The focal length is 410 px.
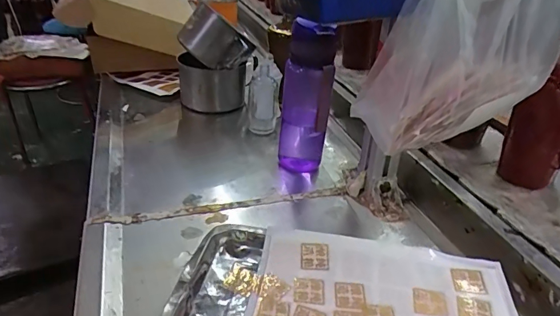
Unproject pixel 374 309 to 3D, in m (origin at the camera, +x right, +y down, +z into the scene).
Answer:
(0.098, 0.158, 0.430)

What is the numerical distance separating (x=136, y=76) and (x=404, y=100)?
2.146 feet

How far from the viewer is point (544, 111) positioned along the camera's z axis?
0.55 metres

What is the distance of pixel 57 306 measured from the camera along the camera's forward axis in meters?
1.10

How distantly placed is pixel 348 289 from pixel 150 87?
0.64m

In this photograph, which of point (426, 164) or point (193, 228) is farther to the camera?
point (426, 164)

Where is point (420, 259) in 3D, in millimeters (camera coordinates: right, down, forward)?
(164, 118, 482)

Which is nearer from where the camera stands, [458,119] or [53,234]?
[458,119]

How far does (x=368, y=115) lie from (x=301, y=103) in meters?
0.20

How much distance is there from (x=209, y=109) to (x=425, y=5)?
515 mm

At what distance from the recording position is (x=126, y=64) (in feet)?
3.42

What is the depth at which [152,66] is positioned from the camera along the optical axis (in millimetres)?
934

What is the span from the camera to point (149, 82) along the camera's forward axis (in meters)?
0.90

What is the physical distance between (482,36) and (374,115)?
0.13 metres

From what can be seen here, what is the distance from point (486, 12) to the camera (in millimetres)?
333

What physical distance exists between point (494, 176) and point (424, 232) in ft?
0.53

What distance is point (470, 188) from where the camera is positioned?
0.59 m

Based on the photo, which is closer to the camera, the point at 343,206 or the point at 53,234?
the point at 343,206

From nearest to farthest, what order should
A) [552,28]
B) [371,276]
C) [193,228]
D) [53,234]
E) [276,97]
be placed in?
1. [552,28]
2. [371,276]
3. [193,228]
4. [276,97]
5. [53,234]

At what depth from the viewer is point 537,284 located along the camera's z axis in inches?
17.55

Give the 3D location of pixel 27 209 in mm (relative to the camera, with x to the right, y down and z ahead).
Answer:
(-884, 181, 1445)

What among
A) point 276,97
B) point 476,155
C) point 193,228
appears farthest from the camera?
point 276,97

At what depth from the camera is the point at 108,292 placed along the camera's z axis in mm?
426
